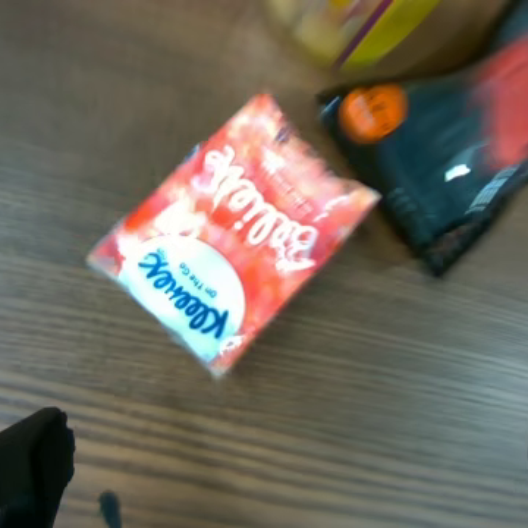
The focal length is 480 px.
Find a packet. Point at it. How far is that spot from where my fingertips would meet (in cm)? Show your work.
Where the fingertips would meet: at (298, 433), depth ~ 9.5 cm
Packet: at (225, 241), depth ~ 13.1 cm
Forward = object depth - fingertip depth = 13.1 - 9.5 = 3.6 cm
Right of the fingertips ~ -2.1 cm
Down from the fingertips ~ -4.0 cm
Total distance = sqrt(forward**2 + right**2 + down**2) = sqrt(3.6**2 + (-2.1)**2 + (-4.0)**2) = 5.8 cm
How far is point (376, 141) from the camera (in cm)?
16.7
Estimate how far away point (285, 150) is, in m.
0.139
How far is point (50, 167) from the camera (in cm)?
15.1
